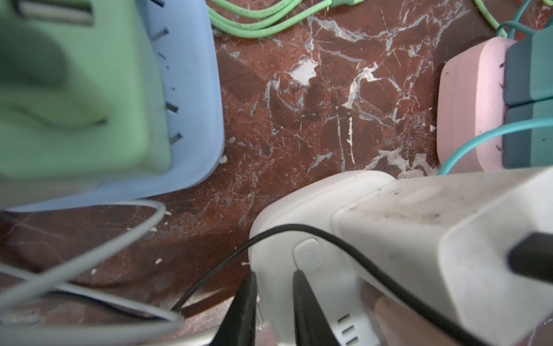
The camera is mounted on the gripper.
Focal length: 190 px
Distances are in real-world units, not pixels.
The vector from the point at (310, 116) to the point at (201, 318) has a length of 5.4 inches.
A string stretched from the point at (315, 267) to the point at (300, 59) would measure 4.8 inches.
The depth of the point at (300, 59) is 5.2 inches.
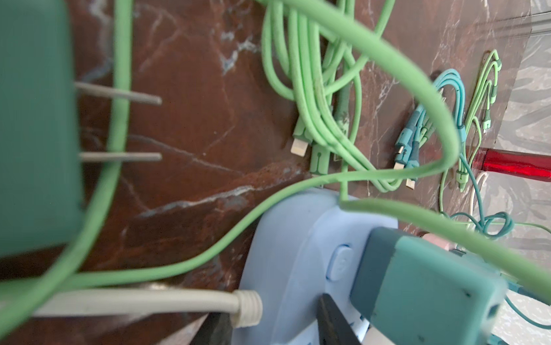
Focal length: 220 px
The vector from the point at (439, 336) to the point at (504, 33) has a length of 17.8 inches.
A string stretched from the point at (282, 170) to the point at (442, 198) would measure 12.1 inches.
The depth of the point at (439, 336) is 3.1 inches.
